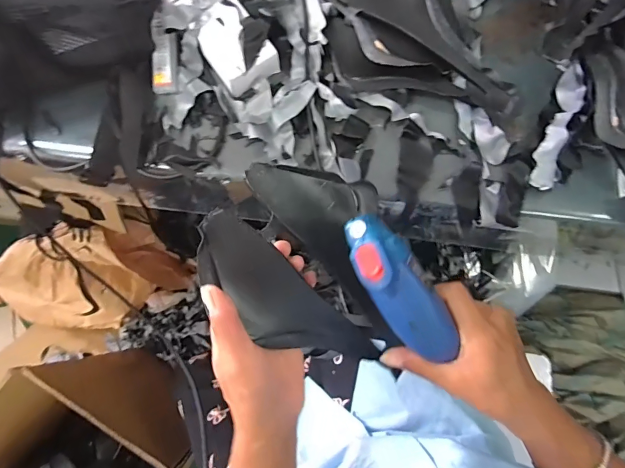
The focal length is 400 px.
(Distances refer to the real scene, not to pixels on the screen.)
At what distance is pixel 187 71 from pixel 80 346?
107.5cm

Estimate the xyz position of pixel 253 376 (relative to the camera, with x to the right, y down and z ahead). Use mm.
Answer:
(-40, 97, 272)

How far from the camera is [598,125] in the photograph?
0.416 meters

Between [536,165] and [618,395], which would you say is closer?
[536,165]

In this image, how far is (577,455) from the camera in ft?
1.007

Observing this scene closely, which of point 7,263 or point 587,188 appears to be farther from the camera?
point 7,263

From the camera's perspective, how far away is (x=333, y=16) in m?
0.477

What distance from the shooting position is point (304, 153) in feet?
1.471

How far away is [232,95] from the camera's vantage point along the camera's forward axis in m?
0.456

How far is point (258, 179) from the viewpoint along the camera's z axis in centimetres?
29.2

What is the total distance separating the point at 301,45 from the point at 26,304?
3.549ft

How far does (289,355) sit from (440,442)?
0.220 meters

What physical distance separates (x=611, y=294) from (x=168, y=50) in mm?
1269

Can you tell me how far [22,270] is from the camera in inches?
40.15

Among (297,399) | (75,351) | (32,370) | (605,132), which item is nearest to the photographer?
(297,399)

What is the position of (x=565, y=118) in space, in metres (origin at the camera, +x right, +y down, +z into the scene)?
(0.285, -0.130, 0.452)

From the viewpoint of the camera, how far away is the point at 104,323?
3.886ft

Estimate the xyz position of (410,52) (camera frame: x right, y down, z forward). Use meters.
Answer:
(0.113, -0.208, 0.460)

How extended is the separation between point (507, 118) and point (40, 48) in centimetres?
49.3

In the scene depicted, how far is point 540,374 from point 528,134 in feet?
1.254

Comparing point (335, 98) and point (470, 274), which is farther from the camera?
point (470, 274)

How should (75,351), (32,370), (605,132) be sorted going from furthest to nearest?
(75,351), (32,370), (605,132)

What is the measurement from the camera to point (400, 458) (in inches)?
16.25
